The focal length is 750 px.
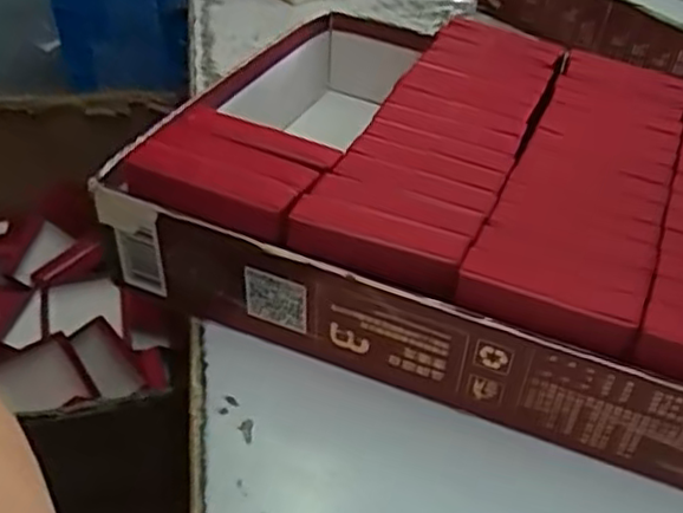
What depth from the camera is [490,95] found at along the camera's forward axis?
1.560 ft

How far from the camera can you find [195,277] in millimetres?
427

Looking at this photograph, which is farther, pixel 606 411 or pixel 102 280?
pixel 102 280

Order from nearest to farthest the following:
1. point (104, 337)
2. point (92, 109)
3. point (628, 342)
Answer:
point (628, 342), point (104, 337), point (92, 109)

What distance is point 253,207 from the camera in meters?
0.385

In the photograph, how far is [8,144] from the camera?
1.038 meters

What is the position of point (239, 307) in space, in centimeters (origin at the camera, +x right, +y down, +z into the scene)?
(-5.5, 2.9, 42.8)

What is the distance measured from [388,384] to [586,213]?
14.2cm

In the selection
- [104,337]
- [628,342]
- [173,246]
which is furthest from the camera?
[104,337]

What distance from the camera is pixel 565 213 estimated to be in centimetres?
38.0

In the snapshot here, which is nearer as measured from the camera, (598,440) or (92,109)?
(598,440)

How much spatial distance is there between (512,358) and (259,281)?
0.455 feet

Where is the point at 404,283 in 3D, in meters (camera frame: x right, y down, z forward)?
(0.031, 0.013, 0.364)

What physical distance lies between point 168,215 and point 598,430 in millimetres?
246

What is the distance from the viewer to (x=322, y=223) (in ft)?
1.226

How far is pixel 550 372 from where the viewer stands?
353 mm

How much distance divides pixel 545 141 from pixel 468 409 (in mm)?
164

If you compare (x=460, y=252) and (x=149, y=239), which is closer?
(x=460, y=252)

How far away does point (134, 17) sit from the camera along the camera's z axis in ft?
6.050

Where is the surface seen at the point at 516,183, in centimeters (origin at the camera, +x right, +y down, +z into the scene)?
(9.6, -4.0, 40.5)

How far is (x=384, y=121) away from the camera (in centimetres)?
44.5

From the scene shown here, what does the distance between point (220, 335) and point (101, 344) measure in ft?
1.439

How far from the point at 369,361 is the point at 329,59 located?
0.307m
